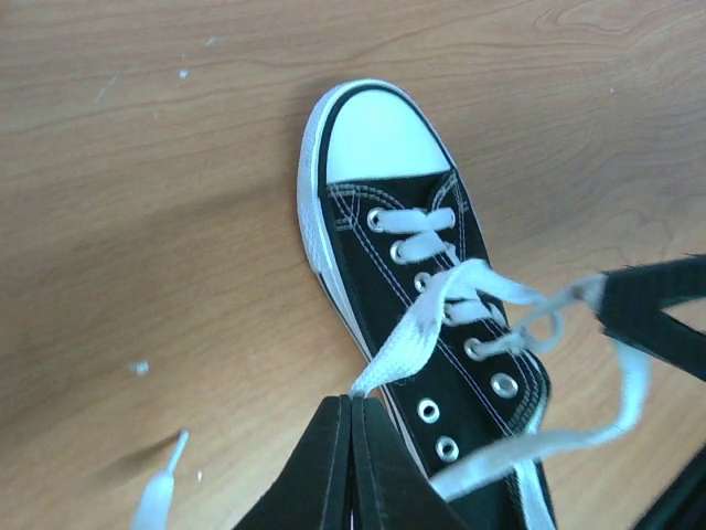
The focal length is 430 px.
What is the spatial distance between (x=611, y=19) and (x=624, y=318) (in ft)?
1.177

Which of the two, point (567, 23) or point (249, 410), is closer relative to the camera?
point (249, 410)

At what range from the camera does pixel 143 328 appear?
0.176m

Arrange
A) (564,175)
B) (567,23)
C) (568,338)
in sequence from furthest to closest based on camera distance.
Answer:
(567,23) → (564,175) → (568,338)

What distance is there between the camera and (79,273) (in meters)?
0.171

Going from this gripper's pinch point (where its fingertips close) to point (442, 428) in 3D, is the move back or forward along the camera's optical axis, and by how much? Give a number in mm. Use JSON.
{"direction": "forward", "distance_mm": 83}

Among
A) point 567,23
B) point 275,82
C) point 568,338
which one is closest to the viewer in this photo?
point 275,82

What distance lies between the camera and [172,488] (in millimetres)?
167

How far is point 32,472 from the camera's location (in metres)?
0.152

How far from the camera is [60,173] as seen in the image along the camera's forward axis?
0.176 meters

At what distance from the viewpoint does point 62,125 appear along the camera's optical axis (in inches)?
7.11

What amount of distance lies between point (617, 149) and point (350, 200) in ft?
0.828

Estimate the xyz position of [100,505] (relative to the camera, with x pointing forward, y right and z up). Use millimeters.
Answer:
(158, -92, -88)

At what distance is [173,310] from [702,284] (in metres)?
0.179

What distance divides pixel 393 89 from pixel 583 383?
0.204 m

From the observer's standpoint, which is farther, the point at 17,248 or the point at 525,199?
the point at 525,199

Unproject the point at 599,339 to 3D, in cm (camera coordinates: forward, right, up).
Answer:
(27.2, 16.0, -4.6)

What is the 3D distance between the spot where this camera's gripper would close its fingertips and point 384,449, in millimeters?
26

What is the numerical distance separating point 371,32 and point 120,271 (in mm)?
194

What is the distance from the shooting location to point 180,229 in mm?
190

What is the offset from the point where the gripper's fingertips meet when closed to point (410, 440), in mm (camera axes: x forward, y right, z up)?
(82, 25, -37)

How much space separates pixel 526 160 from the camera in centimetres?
28.2

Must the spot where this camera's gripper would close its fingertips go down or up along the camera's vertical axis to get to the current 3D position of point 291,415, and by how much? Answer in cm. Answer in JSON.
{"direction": "down", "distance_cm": 3.1}

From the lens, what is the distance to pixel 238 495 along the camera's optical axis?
6.91 inches

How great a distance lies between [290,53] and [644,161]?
282 mm

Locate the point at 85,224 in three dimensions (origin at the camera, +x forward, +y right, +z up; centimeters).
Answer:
(17.6, -10.8, 1.7)
